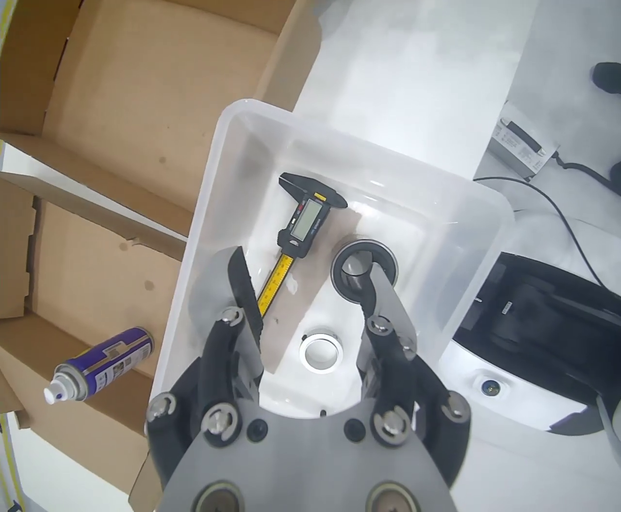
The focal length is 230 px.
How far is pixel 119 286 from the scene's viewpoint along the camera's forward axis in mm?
293

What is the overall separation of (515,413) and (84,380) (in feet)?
3.13

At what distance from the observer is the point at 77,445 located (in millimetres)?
342

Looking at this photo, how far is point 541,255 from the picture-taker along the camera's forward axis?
0.55 meters

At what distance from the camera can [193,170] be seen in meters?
0.25

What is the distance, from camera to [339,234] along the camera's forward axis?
0.24 m

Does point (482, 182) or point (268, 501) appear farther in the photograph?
point (482, 182)

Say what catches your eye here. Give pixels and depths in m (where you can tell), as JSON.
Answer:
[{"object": "clear plastic bin", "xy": [486, 272]}, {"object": "purple spray can", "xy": [98, 364], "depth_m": 0.227}, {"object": "black bearing ring", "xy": [388, 264]}, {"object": "black digital caliper", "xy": [303, 224], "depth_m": 0.231}, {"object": "white ring", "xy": [319, 352]}]

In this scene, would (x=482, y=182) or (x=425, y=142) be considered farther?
(x=482, y=182)

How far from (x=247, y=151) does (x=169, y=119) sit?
14.7 cm

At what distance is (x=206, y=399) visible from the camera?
2.67 inches

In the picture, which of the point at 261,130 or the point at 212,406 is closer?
the point at 212,406

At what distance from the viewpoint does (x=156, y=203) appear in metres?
0.24

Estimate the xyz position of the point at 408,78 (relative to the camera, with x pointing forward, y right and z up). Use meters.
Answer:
(0.211, 0.098, 0.177)

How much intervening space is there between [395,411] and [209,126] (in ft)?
0.95

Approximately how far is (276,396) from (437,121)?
13.80 inches

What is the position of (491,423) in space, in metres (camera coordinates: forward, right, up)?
(0.938, 0.811, -0.688)

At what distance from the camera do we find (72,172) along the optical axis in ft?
0.71
